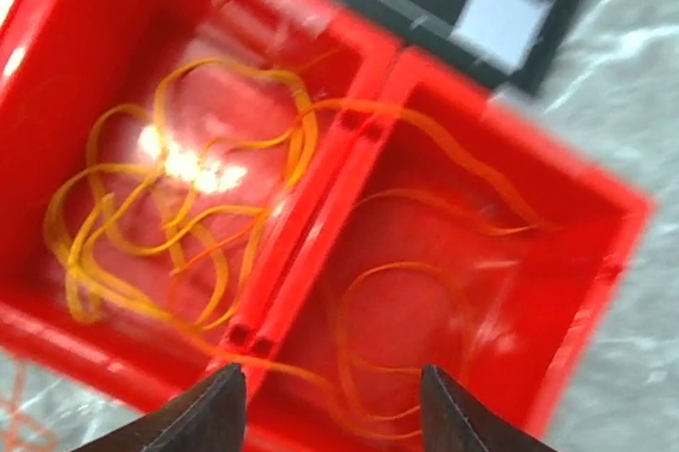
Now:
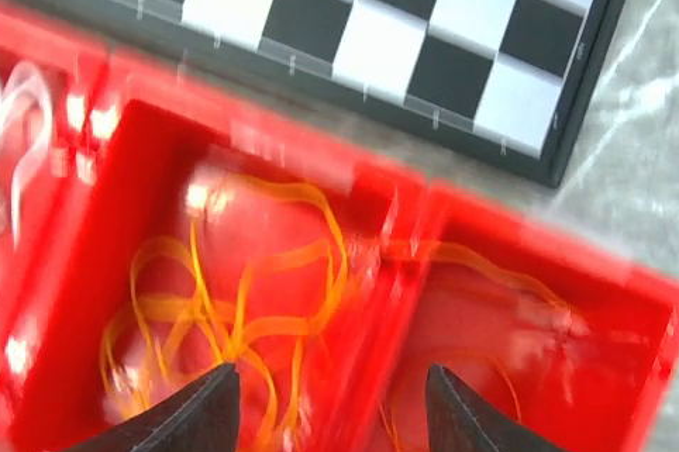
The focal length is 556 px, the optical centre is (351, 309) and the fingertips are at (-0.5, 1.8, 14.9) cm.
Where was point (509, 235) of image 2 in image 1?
[473, 109]
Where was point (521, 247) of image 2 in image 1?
[483, 123]
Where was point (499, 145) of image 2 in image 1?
[474, 57]
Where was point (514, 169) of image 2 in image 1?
[487, 82]
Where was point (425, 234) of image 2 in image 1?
[391, 98]
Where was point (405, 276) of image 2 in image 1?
[365, 138]
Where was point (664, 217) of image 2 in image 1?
[629, 163]
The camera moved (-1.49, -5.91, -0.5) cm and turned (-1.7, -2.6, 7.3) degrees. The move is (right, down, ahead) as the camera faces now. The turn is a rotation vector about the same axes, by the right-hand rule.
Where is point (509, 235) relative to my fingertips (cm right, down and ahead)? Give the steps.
Same point in image 1: (473, 109)
Lens distortion: small
Corrected for the turn = (473, 109) rotated by (1.7, 2.6, -7.3) degrees = (473, 72)
Shift in y = 72 - 235 = -163 px
Pixels from centre = 72 - 309 = -237 px
Depth = (focal length * move down - pixels from centre * move ahead) / shift = (556 * (-5.91) - (-237) * (-0.5)) / (-163) = (-3285.96 - 118.5) / (-163) = -3404.46 / (-163) = 20.9 cm
Right of the camera = (x - centre x) * depth / focal length = (509 - 351) * 20.9 / 556 = 5.9 cm
Down from the camera = (y - centre y) * depth / focal length = (235 - 309) * 20.9 / 556 = -2.8 cm
From the fingertips = (right, down, depth) - fingertips = (5.9, -2.8, 20.9) - (-0.5, 1.8, 14.9) = (6.4, -4.6, 6.0) cm
Between the fingers? no
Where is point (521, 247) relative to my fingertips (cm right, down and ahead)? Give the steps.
Same point in image 1: (483, 123)
Lens distortion: small
Corrected for the turn = (483, 123) rotated by (1.7, 2.6, -7.3) degrees = (485, 85)
Shift in y = 85 - 247 = -162 px
Pixels from centre = 85 - 309 = -224 px
Depth = (focal length * move down - pixels from centre * move ahead) / shift = (556 * (-5.91) - (-224) * (-0.5)) / (-162) = (-3285.96 - 112) / (-162) = -3397.96 / (-162) = 21.0 cm
Right of the camera = (x - centre x) * depth / focal length = (521 - 351) * 21.0 / 556 = 6.4 cm
Down from the camera = (y - centre y) * depth / focal length = (247 - 309) * 21.0 / 556 = -2.3 cm
From the fingertips = (right, down, depth) - fingertips = (6.4, -2.3, 21.0) - (-0.5, 1.8, 14.9) = (6.9, -4.1, 6.1) cm
Between the fingers? no
